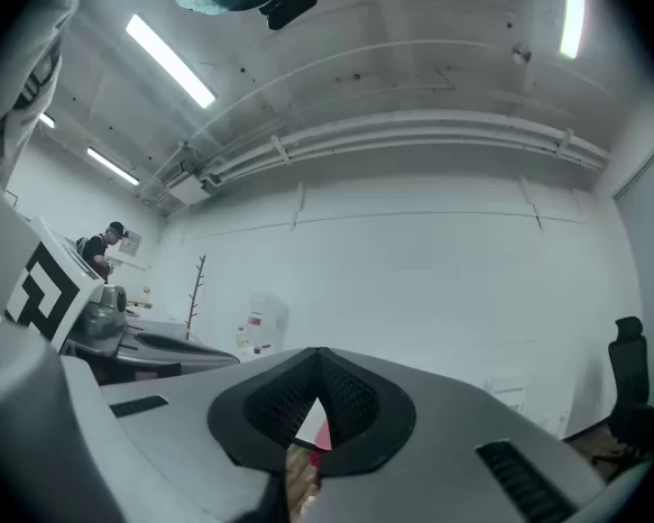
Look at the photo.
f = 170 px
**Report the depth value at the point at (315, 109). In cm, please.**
143.5 centimeters or so.

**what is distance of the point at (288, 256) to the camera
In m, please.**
That's 1.594 meters.

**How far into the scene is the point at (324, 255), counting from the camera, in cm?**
147.2 centimeters from the camera.

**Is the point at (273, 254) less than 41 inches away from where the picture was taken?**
Nope

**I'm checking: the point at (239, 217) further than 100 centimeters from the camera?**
Yep

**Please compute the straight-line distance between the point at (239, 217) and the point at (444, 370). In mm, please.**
That's roughly 2637 millimeters.

